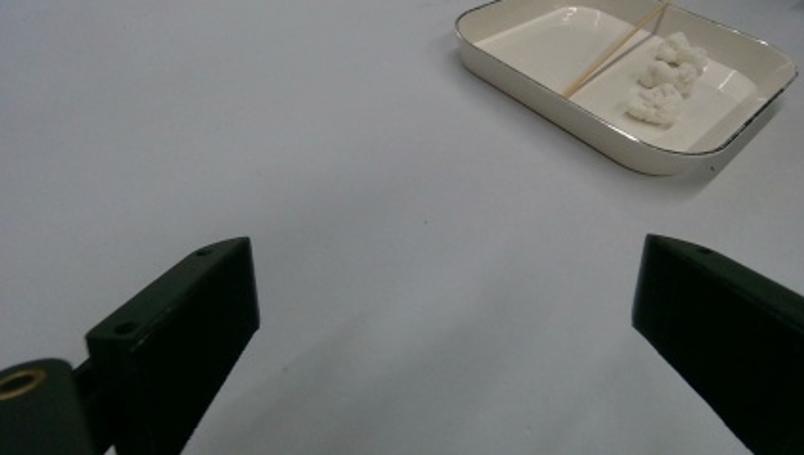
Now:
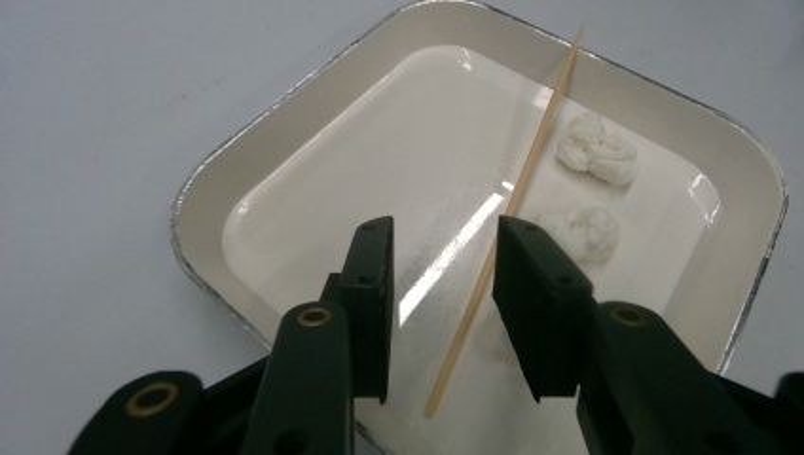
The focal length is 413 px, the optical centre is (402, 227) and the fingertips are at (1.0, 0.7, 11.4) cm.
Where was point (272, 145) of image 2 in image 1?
[497, 19]
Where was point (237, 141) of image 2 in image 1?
[488, 8]
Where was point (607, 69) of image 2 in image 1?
[685, 16]
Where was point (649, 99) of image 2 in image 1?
[708, 31]
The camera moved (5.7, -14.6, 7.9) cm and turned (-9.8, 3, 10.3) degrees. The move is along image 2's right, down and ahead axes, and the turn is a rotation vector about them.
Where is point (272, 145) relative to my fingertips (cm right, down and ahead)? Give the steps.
Match in image 1: (497, 19)
Lens distortion: small
Corrected for the turn = (497, 19) rotated by (9.8, -3, -10.3) degrees = (435, -90)
Disparity in y = -90 - 145 = -235 px
Pixels from centre = -90 - 227 = -317 px
Depth = (focal length · move down - pixels from centre · move ahead) / disparity = (413 · (-14.6) - (-317) · 7.9) / (-235) = (-6029.8 - (-2504.3)) / (-235) = -3525.5 / (-235) = 15.0 cm
Right of the camera = (x - centre x) · depth / focal length = (272 - 402) · 15.0 / 413 = -4.7 cm
Down from the camera = (y - centre y) · depth / focal length = (145 - 227) · 15.0 / 413 = -3.0 cm
From the fingertips = (right, down, depth) - fingertips = (-4.7, -3.0, 15.0) - (1.0, 0.7, 11.4) = (-5.7, -3.7, 3.6) cm
If I closed now, would that point be between the fingertips? no
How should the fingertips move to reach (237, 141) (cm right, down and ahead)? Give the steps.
Match in image 1: (488, 8)
Lens distortion: small
Corrected for the turn = (488, 8) rotated by (9.8, -3, -10.3) degrees = (423, -102)
Disparity in y = -102 - 141 = -243 px
Pixels from centre = -102 - 227 = -329 px
Depth = (focal length · move down - pixels from centre · move ahead) / disparity = (413 · (-14.6) - (-329) · 7.9) / (-243) = (-6029.8 - (-2599.1)) / (-243) = -3430.7 / (-243) = 14.1 cm
Right of the camera = (x - centre x) · depth / focal length = (237 - 402) · 14.1 / 413 = -5.6 cm
Down from the camera = (y - centre y) · depth / focal length = (141 - 227) · 14.1 / 413 = -2.9 cm
From the fingertips = (right, down, depth) - fingertips = (-5.6, -2.9, 14.1) - (1.0, 0.7, 11.4) = (-6.6, -3.6, 2.7) cm
If I closed now, would that point be between the fingertips? no
